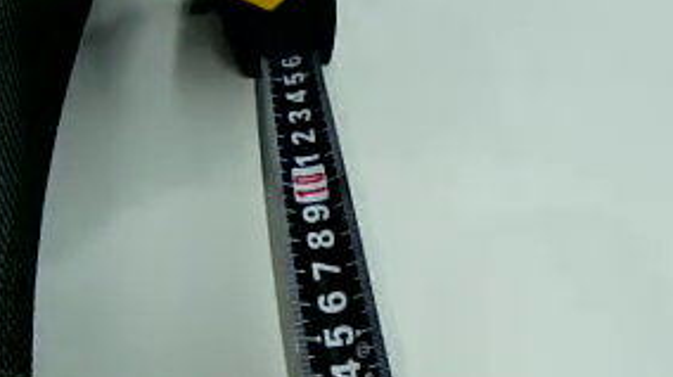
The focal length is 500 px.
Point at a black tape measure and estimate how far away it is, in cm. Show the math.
Location: (340, 371)
Endpoints: (284, 305), (369, 285)
Apparent span = √((369 − 284)² + (305 − 285)²) = 87 px
Physical span ≈ 2.5 cm
Distance = focal length × physical span ÷ apparent span = 500 × 2.5 ÷ 87 = 14.4 cm
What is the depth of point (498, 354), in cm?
14.1
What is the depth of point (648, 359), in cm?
13.8
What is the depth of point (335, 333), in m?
0.136
